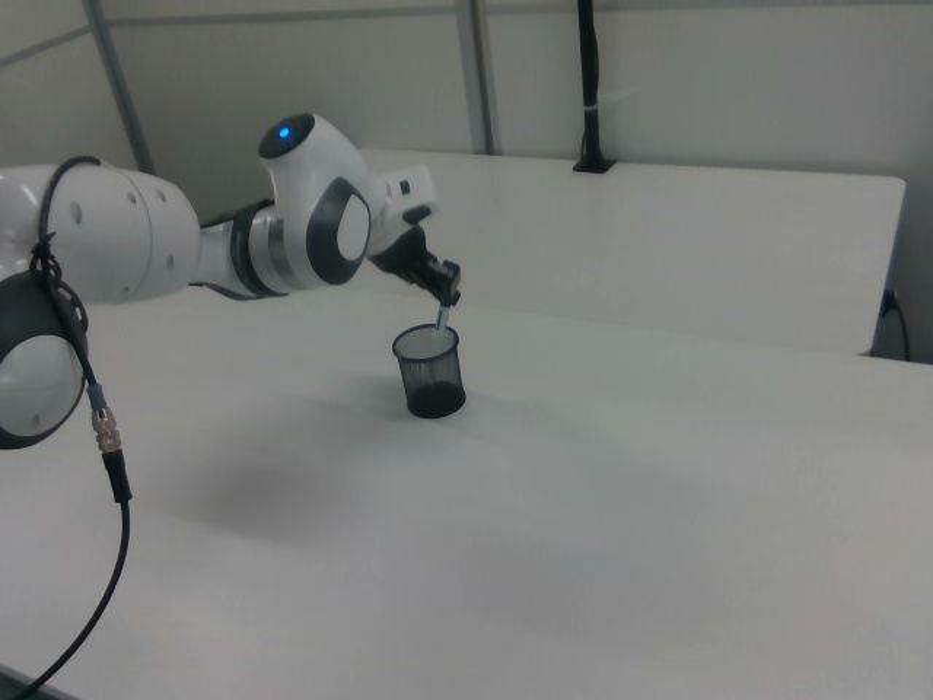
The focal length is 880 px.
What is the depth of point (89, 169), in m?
0.677
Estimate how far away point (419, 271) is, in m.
1.106
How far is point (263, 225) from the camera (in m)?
0.915
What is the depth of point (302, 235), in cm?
88.7
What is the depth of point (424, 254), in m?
1.077
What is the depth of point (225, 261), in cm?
93.2
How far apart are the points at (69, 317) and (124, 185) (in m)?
0.133
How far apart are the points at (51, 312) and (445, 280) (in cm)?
56.3
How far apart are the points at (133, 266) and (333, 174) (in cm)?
29.5
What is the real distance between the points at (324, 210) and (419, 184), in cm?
15.1
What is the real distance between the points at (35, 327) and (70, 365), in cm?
3.4
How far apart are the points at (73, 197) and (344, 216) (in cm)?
31.3
